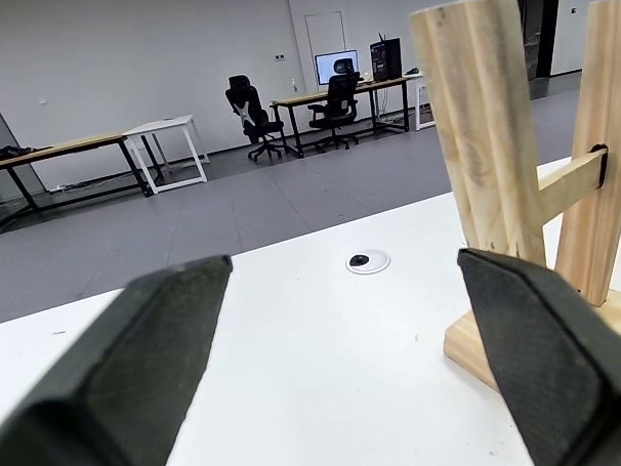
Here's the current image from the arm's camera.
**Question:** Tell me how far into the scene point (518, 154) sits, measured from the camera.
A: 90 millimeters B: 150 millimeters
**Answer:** B

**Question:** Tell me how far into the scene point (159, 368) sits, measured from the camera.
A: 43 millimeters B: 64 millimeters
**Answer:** B

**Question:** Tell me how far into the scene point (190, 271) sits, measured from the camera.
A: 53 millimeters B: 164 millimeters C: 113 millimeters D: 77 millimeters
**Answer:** D

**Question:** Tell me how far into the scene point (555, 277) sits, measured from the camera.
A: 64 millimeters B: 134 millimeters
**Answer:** A

